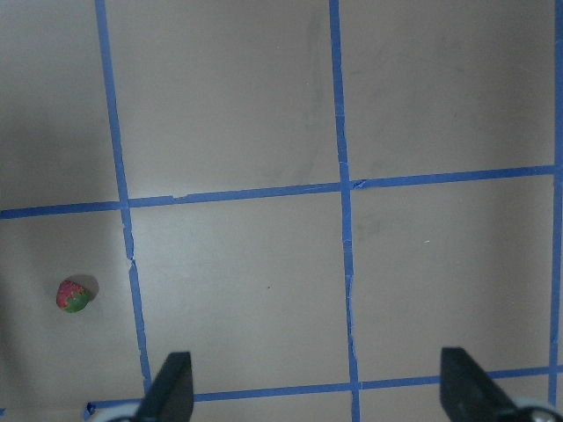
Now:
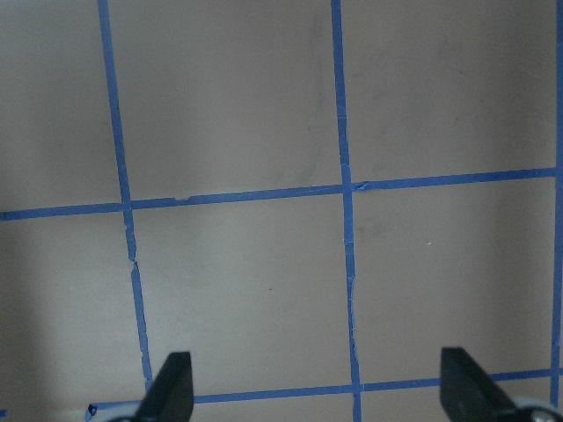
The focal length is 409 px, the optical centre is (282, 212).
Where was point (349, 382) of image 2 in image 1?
[347, 380]
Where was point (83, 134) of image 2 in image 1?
[80, 132]
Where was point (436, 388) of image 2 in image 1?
[436, 387]
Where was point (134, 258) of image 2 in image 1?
[131, 257]
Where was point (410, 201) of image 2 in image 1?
[408, 199]
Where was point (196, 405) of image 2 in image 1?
[196, 404]
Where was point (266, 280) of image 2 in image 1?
[264, 278]
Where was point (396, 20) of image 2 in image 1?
[394, 17]
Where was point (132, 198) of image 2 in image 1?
[129, 196]
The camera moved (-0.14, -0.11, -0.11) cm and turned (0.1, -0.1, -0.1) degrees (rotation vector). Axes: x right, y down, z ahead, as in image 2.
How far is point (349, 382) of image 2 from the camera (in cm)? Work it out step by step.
Same point in image 1: (347, 380)
Lens distortion: small
With the camera's turn undone = (347, 380) rotated by (-0.1, 0.1, 0.1) degrees = (347, 381)
Shift in x = 347 - 349 = -2 px, too small to triangulate
Depth by eye ≈ 48.4 cm
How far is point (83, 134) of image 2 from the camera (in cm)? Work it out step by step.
Same point in image 1: (80, 132)
Lens distortion: small
With the camera's turn undone = (80, 132) rotated by (-0.1, 0.1, 0.1) degrees = (81, 132)
Shift in x = 81 - 83 = -2 px, too small to triangulate
Depth by eye ≈ 44.3 cm
